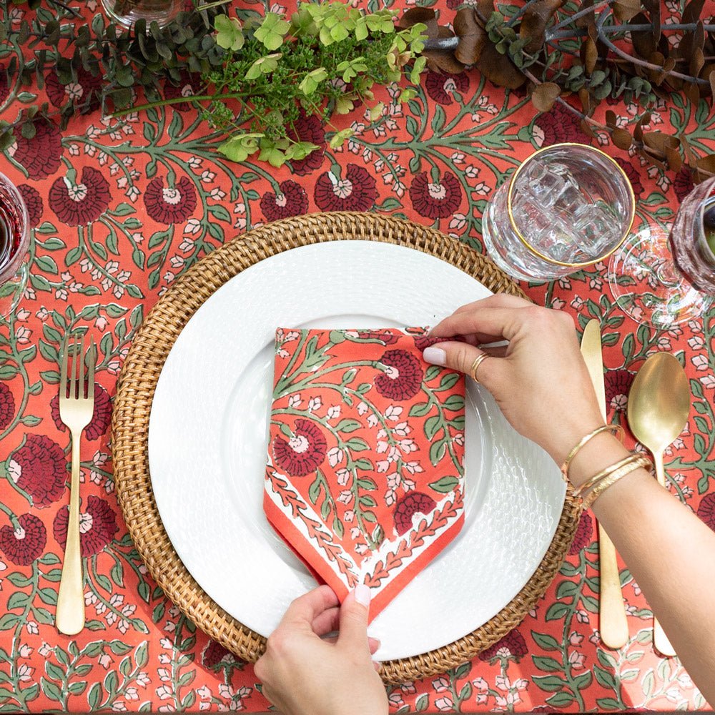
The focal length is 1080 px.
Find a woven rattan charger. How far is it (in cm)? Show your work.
Pixel: (141, 405)
Edge pixels: (209, 255), (395, 681)
Size in the image = sqrt((395 - 209)^2 + (681 - 255)^2) = 465 px
Physical size ≈ 31.5 cm
Depth = focal length * physical size / size in the image = 1080 * 31.5 / 465 = 73.2 cm
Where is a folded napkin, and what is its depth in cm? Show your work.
Pixel: (364, 457)
Edge pixels: (353, 330), (379, 611)
Size in the image = sqrt((379 - 353)^2 + (611 - 330)^2) = 282 px
Physical size ≈ 19.0 cm
Depth = focal length * physical size / size in the image = 1080 * 19.0 / 282 = 72.8 cm
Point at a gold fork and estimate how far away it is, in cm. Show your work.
Pixel: (76, 423)
Edge pixels: (69, 633), (78, 335)
Size in the image = sqrt((78 - 69)^2 + (633 - 335)^2) = 298 px
Physical size ≈ 20.5 cm
Depth = focal length * physical size / size in the image = 1080 * 20.5 / 298 = 74.3 cm
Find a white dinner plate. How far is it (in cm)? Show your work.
Pixel: (237, 441)
Edge pixels: (189, 324), (512, 595)
Size in the image = sqrt((512 - 189)^2 + (595 - 324)^2) = 422 px
Physical size ≈ 28.6 cm
Depth = focal length * physical size / size in the image = 1080 * 28.6 / 422 = 73.2 cm
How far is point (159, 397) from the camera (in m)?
0.726
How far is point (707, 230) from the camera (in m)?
0.738
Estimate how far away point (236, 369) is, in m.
0.737
